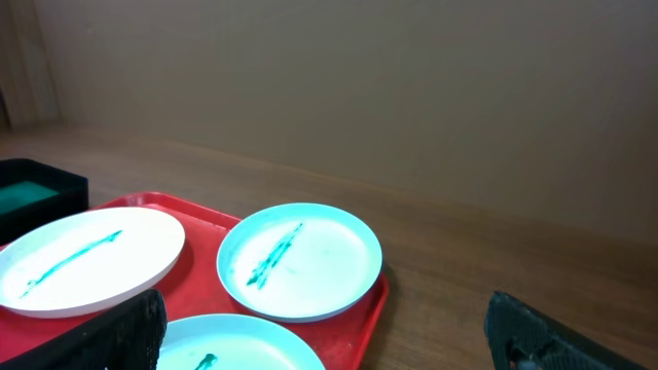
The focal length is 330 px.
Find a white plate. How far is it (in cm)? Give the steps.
Position in the image: (321, 270)
Edge pixels: (217, 263), (381, 263)
Span in pixels = 381 − 217 = 164 px
True span ≈ 18.3 cm
Depth = focal length × true span ÷ span in pixels = 330 × 18.3 ÷ 164 = 36.8 cm
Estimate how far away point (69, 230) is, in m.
0.415
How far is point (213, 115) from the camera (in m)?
0.719
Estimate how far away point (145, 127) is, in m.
0.805
